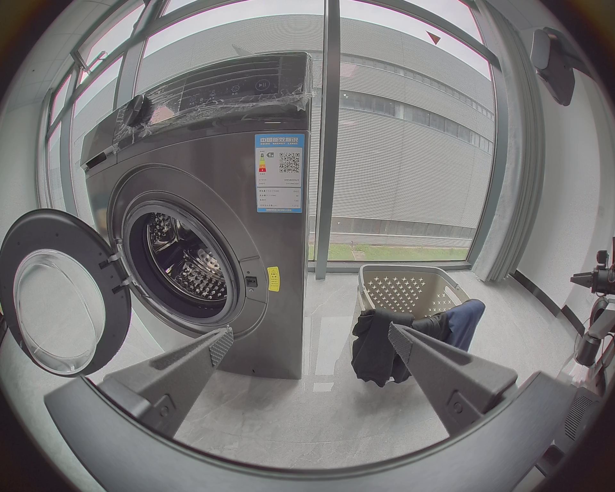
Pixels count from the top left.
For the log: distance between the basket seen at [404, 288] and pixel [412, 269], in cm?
Around 9.2 cm.
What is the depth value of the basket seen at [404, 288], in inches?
The camera is 24.6 in from the basket seen at [404, 288].
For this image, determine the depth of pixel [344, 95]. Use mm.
I'd say 737 mm.
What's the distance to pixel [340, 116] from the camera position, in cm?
It's 79.9 cm away.
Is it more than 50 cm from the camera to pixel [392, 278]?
Yes.
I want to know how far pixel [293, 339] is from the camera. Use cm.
Roughly 37.7 cm from the viewpoint.
